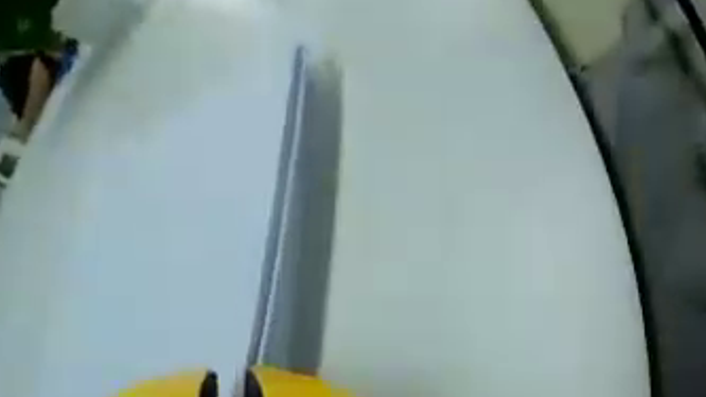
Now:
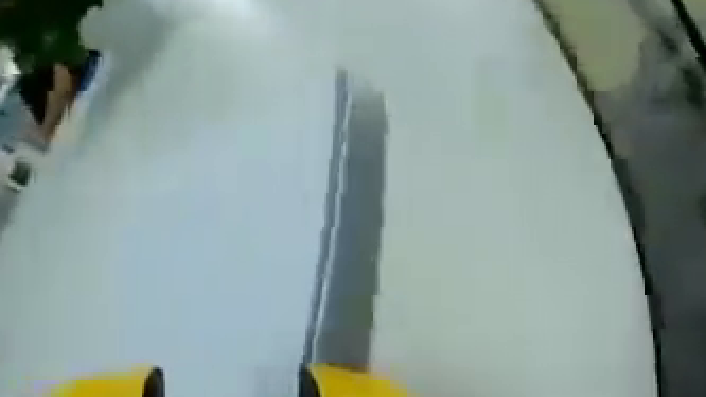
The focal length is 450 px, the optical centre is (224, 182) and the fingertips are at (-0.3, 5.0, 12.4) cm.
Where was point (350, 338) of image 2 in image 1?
[298, 339]
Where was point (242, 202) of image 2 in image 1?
[211, 190]
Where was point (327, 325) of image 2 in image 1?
[275, 326]
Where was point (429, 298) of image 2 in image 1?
[393, 289]
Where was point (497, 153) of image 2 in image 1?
[469, 131]
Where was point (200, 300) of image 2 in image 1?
[171, 295]
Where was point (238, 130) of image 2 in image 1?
[208, 115]
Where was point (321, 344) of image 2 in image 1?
[267, 346]
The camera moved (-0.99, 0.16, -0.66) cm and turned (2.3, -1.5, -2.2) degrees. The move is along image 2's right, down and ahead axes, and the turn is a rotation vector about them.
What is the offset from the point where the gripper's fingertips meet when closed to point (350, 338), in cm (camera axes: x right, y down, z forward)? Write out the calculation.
Match in image 1: (298, 339)
Lens distortion: too large to triangulate
Estimated depth ~ 14.8 cm
Right of the camera ~ 4.4 cm
Down from the camera ~ 5.5 cm
Offset = (right, down, depth) - fingertips = (4.4, 5.5, 14.8) - (-0.3, 5.0, 12.4) = (4.7, 0.5, 2.4) cm
Is that point where the fingertips would close? no
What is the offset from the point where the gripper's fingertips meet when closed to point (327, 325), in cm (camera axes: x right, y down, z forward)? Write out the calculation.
Match in image 1: (275, 326)
Lens distortion: too large to triangulate
Estimated depth ~ 15.3 cm
Right of the camera ~ 3.7 cm
Down from the camera ~ 5.2 cm
Offset = (right, down, depth) - fingertips = (3.7, 5.2, 15.3) - (-0.3, 5.0, 12.4) = (4.0, 0.2, 2.9) cm
Is that point where the fingertips would close? no
